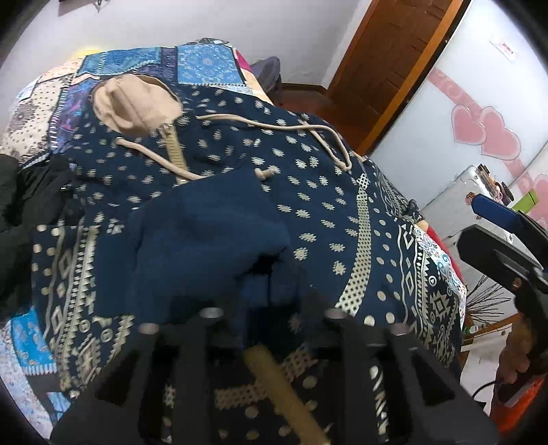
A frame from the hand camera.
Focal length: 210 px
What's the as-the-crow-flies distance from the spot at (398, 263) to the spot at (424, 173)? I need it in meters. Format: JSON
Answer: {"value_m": 1.054}
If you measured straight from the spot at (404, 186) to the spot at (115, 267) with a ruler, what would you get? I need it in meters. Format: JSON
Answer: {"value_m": 1.303}
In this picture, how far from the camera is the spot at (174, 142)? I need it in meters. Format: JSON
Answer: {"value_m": 0.181}
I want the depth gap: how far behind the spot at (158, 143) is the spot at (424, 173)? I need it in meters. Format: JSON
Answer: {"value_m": 0.730}
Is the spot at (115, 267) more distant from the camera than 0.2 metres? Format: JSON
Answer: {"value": false}
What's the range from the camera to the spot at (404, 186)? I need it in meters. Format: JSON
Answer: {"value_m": 1.053}
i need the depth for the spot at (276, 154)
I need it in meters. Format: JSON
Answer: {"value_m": 0.215}
